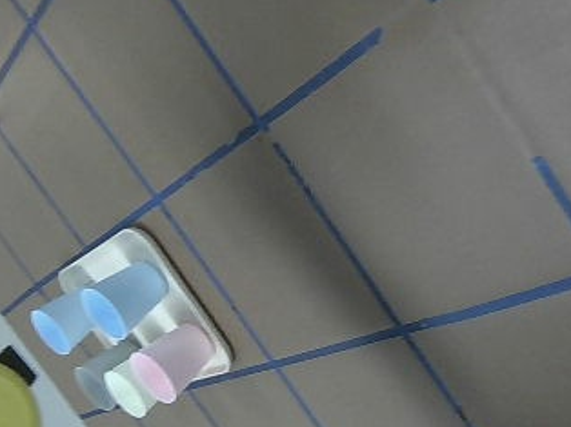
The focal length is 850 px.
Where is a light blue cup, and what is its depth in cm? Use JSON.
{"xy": [115, 302], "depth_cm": 101.3}
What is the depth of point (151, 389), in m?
1.059
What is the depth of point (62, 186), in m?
1.113
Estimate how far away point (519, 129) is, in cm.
60.4
